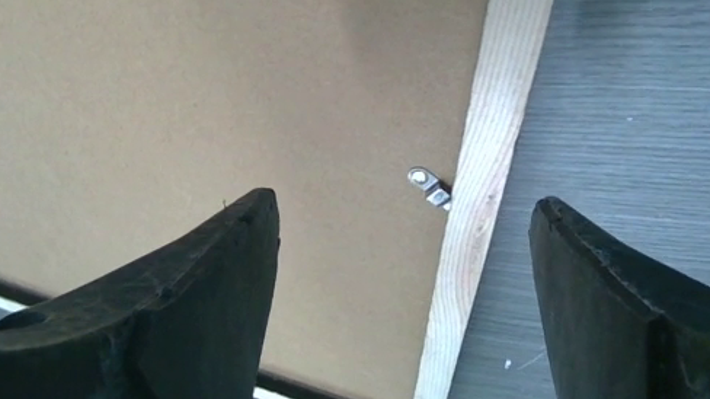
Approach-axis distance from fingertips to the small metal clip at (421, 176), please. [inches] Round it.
Approx. 2 inches.
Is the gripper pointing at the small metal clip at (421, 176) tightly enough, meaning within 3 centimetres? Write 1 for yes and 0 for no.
0
